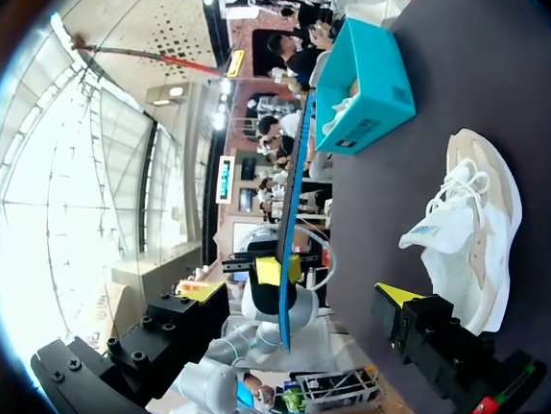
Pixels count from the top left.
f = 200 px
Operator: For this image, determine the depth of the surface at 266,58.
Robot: Around 488.5 cm
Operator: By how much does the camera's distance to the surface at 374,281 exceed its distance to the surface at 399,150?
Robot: Around 8.1 cm
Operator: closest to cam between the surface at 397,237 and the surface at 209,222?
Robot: The surface at 397,237
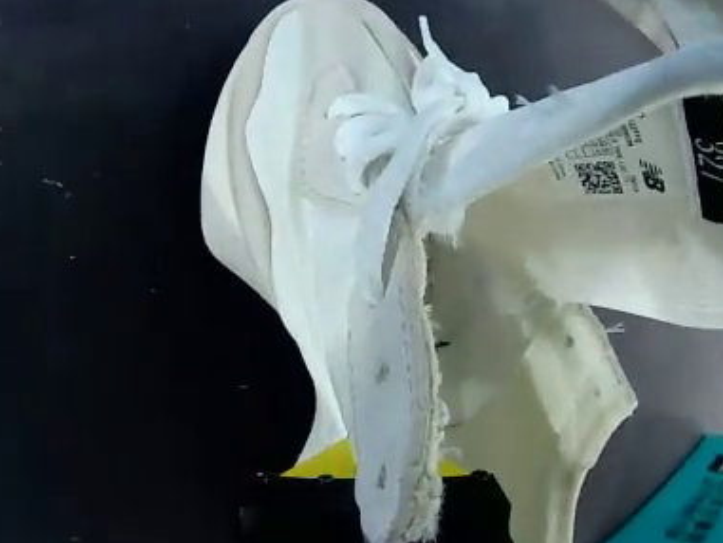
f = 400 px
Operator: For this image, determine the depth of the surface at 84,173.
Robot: Around 13.9 cm
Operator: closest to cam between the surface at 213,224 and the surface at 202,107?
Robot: The surface at 213,224
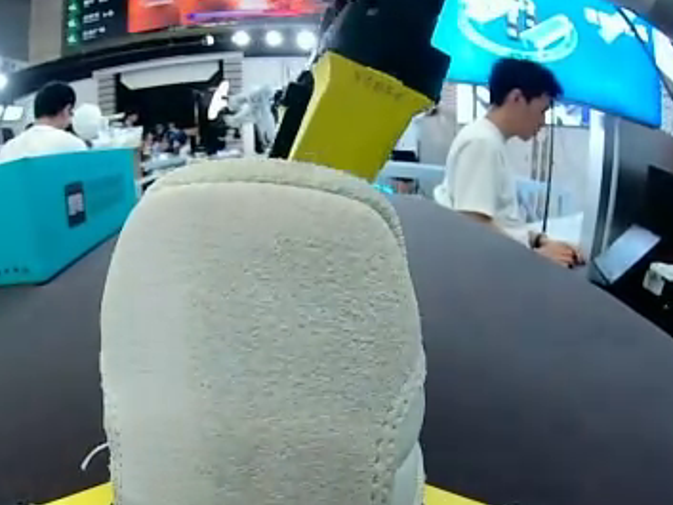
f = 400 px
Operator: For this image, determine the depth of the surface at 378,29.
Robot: Around 8.3 cm
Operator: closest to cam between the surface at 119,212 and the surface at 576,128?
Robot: The surface at 119,212
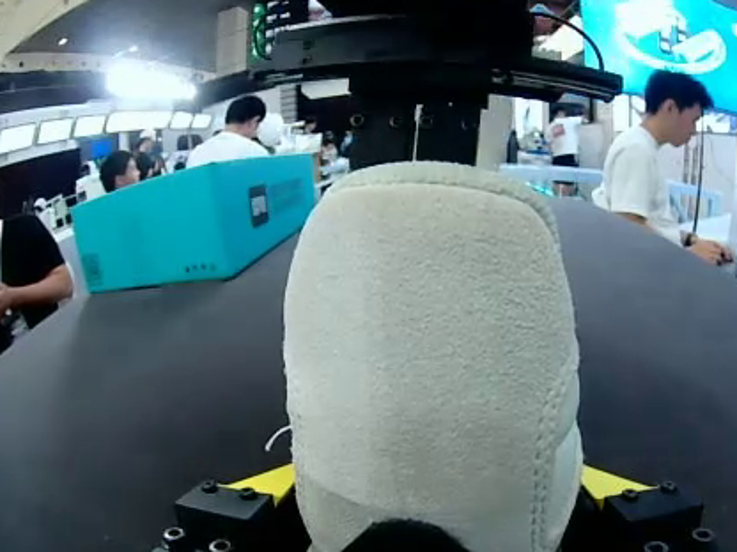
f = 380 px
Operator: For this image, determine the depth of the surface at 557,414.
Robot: Around 5.9 cm
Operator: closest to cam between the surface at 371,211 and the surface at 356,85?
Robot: The surface at 371,211
